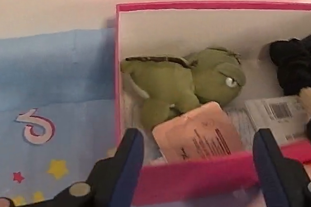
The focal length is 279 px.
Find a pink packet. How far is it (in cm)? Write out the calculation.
Location: (200, 138)
Endpoints: (162, 154), (232, 122)
Size in pixels = √((232 − 162)² + (154 − 122)²) = 77 px
True size ≈ 7.2 cm
Depth = focal length × true size ÷ size in pixels = 279 × 7.2 ÷ 77 = 26.1 cm
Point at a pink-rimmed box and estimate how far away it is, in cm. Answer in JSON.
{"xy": [203, 180], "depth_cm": 19.8}
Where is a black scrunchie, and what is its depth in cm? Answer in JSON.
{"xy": [292, 62], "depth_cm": 30.9}
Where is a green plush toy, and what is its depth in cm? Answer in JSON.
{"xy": [190, 80], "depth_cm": 26.7}
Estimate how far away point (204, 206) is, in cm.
23.3
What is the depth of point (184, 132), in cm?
25.1
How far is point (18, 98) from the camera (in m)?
0.298
